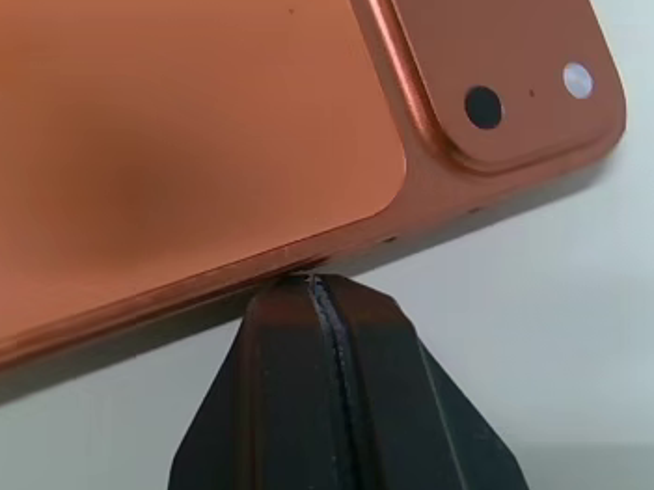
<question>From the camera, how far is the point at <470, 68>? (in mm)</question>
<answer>The depth is 106 millimetres.</answer>
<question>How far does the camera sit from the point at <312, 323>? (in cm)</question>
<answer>7.8 centimetres from the camera.</answer>
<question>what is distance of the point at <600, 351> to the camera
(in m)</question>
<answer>Depth: 0.120 metres.</answer>
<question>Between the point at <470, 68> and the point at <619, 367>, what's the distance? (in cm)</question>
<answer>Close to 5.3 centimetres.</answer>
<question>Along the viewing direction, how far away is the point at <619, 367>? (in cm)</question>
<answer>12.1 centimetres from the camera.</answer>
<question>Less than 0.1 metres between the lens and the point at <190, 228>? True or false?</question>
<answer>True.</answer>
